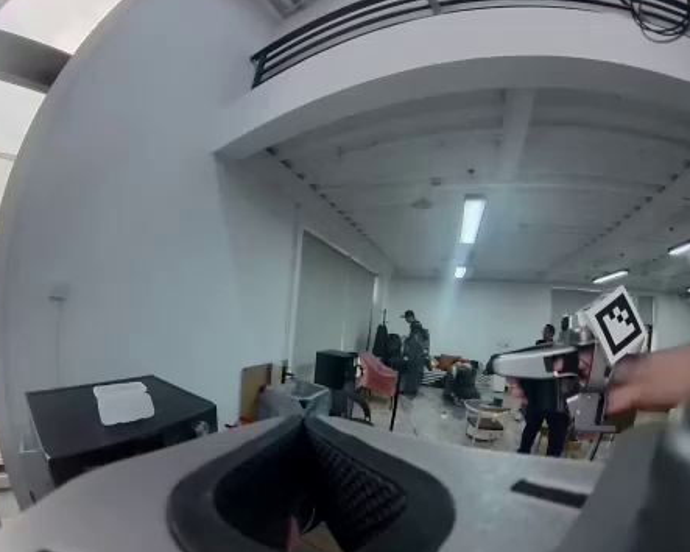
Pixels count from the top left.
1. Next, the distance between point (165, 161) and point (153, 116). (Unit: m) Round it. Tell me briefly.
Straight line: 0.3 meters.
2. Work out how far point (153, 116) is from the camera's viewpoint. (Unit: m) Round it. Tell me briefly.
That's 1.1 meters.
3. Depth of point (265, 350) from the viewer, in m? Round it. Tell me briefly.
Around 2.1 meters.
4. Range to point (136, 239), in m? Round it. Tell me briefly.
1.0 meters, roughly.
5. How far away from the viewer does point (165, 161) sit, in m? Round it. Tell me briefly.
Around 1.2 meters.
